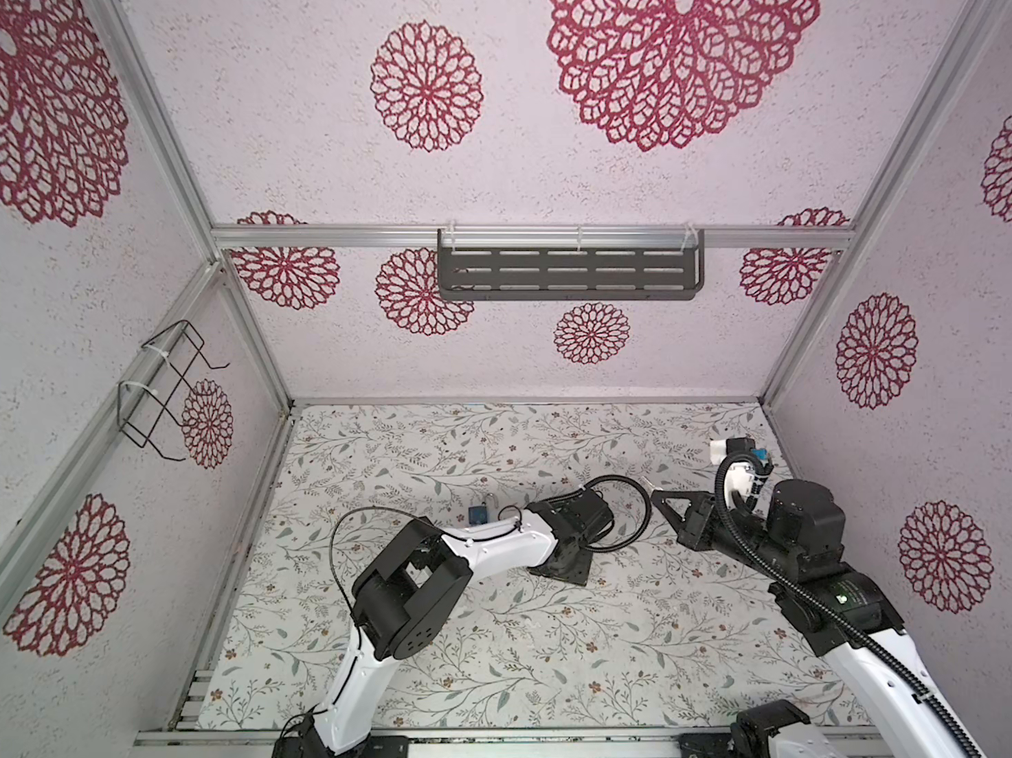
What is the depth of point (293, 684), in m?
0.824
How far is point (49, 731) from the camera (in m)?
0.633
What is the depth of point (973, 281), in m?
0.738
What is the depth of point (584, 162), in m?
0.862
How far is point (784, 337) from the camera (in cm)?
115.6
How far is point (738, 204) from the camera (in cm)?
92.0
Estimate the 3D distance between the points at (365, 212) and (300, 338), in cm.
34.2
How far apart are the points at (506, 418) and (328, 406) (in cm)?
43.2
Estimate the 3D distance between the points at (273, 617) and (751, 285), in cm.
112.5
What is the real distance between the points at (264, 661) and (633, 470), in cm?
79.2
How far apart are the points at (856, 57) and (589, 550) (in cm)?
84.9
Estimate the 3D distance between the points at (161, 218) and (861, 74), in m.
1.120
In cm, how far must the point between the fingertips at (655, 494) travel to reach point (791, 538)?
19.7
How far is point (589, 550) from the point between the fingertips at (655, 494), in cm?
20.1
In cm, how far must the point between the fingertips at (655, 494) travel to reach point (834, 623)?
26.9
